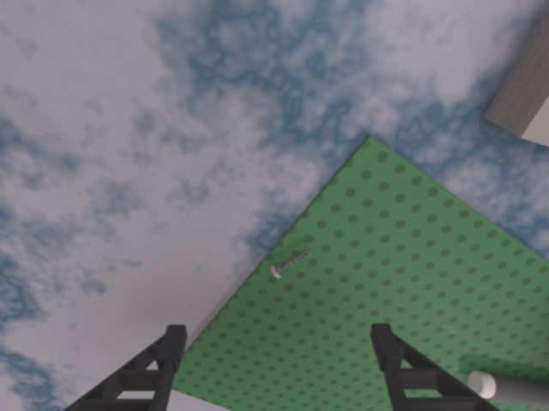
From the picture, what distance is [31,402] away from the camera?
24.8cm

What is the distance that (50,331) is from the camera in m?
0.212

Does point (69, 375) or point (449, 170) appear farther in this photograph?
point (69, 375)

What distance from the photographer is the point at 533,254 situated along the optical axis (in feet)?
0.606

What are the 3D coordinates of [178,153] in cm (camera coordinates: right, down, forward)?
(-4.2, -2.3, 15.6)

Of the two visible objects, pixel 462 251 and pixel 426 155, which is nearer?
pixel 426 155

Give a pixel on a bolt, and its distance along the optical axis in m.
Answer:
(289, 263), 0.178 m

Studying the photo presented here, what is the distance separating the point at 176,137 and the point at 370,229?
0.328 ft

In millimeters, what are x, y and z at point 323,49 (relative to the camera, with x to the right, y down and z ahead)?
(19, -59, 135)

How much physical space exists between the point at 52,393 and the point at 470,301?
27.5 centimetres

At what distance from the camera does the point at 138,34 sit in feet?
0.431

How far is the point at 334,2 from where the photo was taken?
0.127 meters

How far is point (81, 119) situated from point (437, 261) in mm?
181

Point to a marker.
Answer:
(509, 389)

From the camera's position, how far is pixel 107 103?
0.472 feet

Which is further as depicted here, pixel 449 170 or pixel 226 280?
pixel 226 280

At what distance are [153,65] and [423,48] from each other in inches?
4.06

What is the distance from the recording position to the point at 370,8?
128mm

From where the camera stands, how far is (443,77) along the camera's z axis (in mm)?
141
